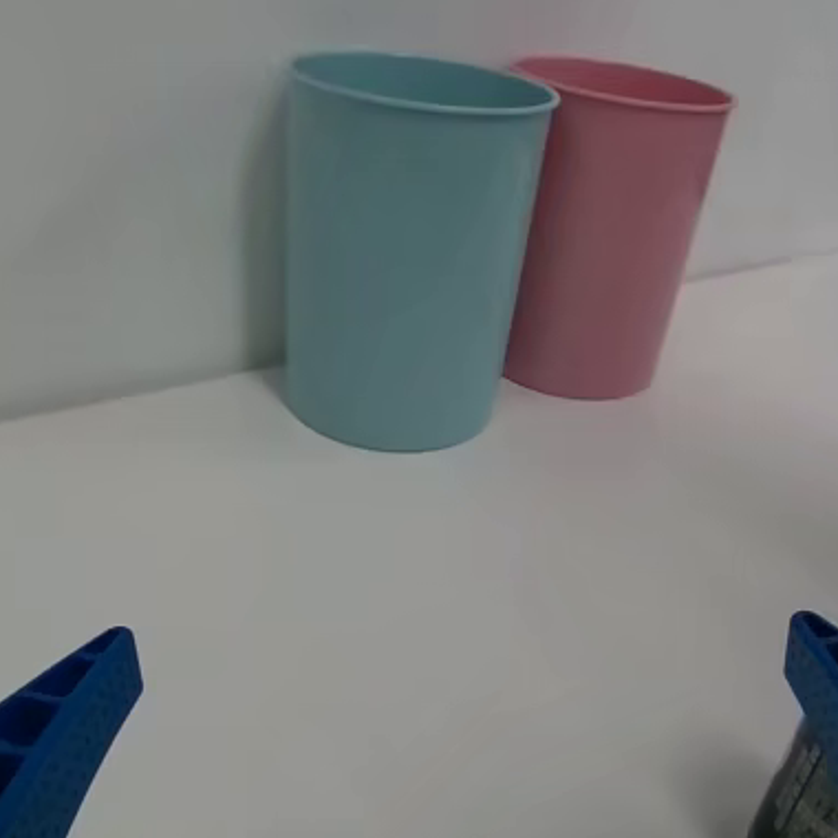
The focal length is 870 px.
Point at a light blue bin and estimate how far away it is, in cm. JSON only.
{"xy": [406, 217], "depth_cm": 48.9}
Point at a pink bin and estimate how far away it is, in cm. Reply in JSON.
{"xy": [627, 173], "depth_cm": 57.6}
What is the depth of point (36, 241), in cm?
51.3
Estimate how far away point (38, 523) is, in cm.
46.9
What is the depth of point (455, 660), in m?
0.422
